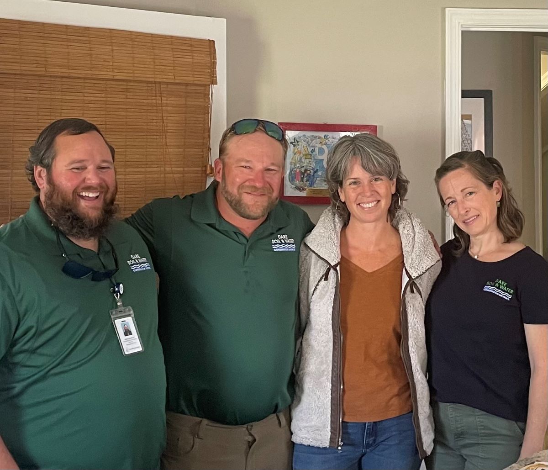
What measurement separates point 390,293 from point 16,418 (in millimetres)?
1248

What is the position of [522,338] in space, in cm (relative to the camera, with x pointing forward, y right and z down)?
(193, 83, 34)

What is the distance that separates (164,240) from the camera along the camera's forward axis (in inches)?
82.1

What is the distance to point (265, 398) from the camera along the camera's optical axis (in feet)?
6.62

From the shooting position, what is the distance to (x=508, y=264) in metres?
1.95

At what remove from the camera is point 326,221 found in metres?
2.16

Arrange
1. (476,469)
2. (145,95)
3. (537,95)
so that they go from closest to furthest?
(476,469)
(145,95)
(537,95)

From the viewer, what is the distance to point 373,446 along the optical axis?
6.61ft

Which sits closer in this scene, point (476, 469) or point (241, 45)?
point (476, 469)

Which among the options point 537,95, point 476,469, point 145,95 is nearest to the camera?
point 476,469

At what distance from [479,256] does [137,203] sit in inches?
55.5

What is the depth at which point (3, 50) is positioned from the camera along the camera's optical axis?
225 cm

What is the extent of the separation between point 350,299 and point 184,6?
1.52m

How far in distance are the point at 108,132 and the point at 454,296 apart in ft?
5.03

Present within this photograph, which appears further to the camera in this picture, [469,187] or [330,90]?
[330,90]

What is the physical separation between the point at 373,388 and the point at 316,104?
4.56 ft

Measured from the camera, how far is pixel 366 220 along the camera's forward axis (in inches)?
82.2

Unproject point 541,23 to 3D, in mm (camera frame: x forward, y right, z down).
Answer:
(2848, 1315, -1040)

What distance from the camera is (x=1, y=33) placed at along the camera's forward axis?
2248mm

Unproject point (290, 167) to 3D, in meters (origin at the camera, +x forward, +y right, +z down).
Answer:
(2.74, 0.08, -0.32)

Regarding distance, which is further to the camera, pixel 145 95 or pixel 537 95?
pixel 537 95

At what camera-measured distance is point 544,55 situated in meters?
4.13

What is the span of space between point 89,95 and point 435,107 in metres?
1.62
